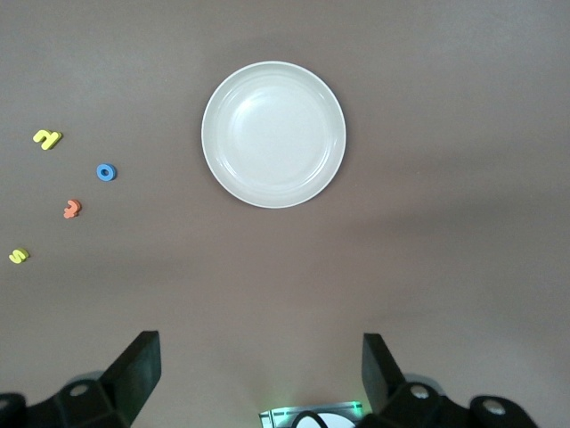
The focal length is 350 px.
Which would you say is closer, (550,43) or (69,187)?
(550,43)

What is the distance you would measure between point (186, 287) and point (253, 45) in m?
0.385

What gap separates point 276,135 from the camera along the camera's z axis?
490 mm

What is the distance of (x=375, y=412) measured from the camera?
124 mm

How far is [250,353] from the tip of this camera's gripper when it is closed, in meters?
0.491

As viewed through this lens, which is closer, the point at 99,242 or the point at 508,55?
the point at 508,55

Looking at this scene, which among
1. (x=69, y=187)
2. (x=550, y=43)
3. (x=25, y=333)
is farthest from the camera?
(x=25, y=333)

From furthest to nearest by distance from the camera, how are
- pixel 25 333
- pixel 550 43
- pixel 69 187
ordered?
pixel 25 333 > pixel 69 187 > pixel 550 43

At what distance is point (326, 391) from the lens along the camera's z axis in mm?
642

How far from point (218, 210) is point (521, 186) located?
46.0 cm

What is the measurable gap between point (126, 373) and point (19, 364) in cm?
70.4

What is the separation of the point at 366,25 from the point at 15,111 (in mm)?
502

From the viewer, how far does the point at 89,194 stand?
0.524 m

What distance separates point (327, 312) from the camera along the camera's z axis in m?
0.586

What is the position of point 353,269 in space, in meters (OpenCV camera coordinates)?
(0.107, 0.088, 0.560)

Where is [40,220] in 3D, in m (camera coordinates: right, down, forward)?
(-0.389, 0.008, 0.538)

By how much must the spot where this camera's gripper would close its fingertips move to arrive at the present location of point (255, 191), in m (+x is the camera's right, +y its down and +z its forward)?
(-0.036, -0.095, 0.345)

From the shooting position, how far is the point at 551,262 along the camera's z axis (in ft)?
1.817

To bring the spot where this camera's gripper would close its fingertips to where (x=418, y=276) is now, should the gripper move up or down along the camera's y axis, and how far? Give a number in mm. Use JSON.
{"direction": "down", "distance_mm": 41}

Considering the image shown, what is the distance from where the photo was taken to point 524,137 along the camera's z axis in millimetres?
492

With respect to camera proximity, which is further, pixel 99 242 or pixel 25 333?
pixel 25 333

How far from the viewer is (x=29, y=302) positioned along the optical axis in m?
0.585

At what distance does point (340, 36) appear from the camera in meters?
0.453

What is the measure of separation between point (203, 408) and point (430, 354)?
1.435ft

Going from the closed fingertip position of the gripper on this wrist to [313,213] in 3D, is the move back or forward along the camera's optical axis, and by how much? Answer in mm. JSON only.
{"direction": "forward", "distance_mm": 367}

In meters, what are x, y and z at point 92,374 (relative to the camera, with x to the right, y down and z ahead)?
(-0.362, 0.294, 0.633)

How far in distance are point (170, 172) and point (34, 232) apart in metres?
0.249
